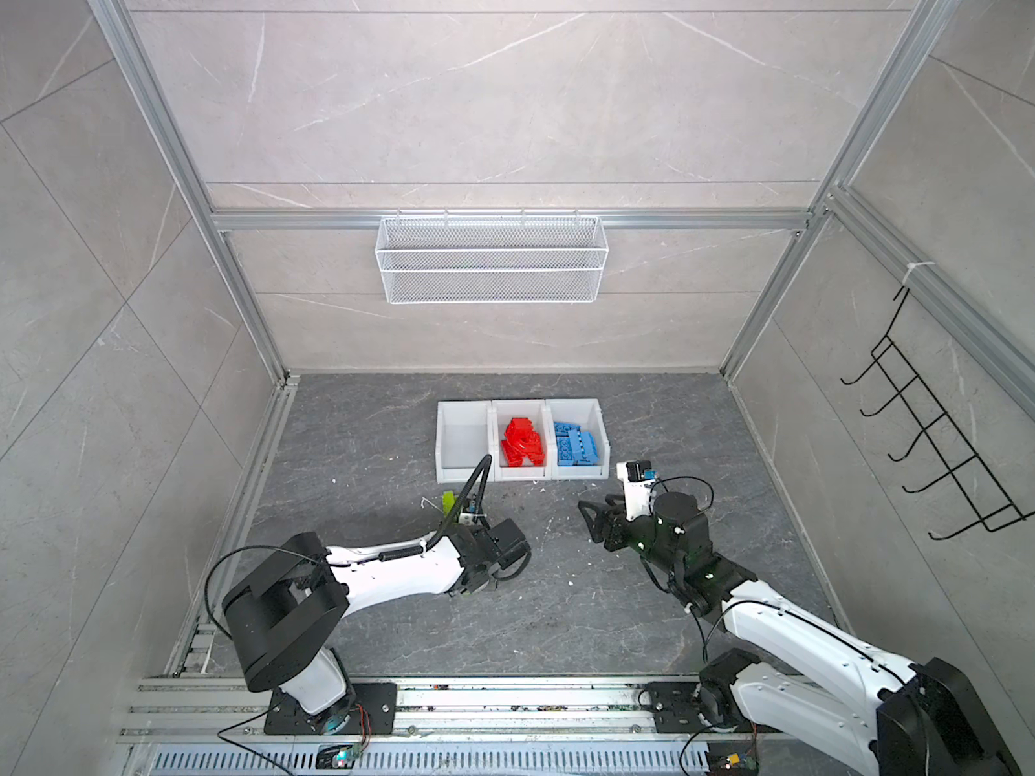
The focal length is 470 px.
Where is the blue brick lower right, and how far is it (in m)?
(577, 447), 1.013 m
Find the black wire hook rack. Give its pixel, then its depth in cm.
(887, 354), 79.1 cm
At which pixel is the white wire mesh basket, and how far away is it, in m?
(555, 264), 0.903 m
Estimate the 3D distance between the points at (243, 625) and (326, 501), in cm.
55.2
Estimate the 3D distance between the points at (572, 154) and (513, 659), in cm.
89.4
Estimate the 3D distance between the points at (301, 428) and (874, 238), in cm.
118.0
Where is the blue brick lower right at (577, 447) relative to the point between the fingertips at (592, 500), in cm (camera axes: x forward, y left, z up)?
17.1, -0.6, 8.2
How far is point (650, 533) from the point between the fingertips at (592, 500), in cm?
14.4
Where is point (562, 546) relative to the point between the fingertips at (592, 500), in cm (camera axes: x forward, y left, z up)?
9.0, 3.9, -10.7
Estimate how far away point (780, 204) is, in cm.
93.4
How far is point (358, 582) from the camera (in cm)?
47.5
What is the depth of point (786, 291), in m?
1.054
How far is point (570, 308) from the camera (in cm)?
111.6
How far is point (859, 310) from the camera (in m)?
0.865
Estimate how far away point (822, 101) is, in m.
0.799
